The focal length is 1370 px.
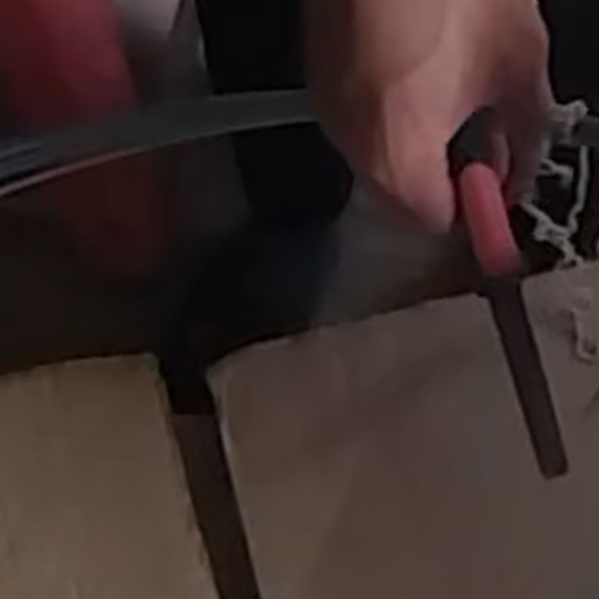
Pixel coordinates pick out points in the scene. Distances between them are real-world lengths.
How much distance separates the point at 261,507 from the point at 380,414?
0.063 metres

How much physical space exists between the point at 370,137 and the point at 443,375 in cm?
15.3

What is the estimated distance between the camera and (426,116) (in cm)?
43.7

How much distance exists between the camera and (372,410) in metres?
0.560

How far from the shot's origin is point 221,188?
3.443ft

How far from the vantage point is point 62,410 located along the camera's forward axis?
57.2cm

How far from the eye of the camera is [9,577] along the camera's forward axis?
0.538 m

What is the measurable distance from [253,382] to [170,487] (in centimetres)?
5.5

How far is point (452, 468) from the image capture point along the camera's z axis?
55.4cm

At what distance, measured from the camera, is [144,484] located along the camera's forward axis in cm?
55.8

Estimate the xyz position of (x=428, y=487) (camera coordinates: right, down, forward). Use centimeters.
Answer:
(5.2, 7.7, 55.1)

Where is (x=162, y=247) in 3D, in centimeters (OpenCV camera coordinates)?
(-10.5, -3.9, 104.8)

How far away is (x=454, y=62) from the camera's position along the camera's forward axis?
0.432 metres

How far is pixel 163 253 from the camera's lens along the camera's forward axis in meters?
1.047

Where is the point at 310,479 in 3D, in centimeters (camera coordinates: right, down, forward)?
(0.5, 7.3, 54.8)
